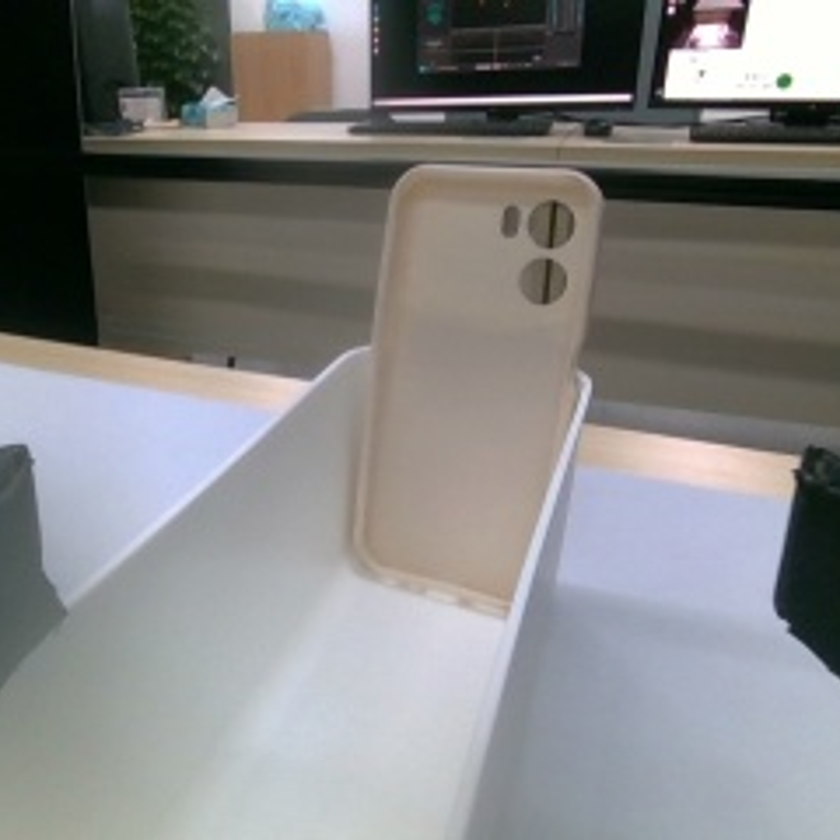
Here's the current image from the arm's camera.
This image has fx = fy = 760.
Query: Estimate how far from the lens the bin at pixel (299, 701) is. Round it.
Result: 0.27m.
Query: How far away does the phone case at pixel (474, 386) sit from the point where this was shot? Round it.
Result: 0.30m.
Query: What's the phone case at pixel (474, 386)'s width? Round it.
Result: 0.08m.
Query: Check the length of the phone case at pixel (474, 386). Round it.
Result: 0.17m.
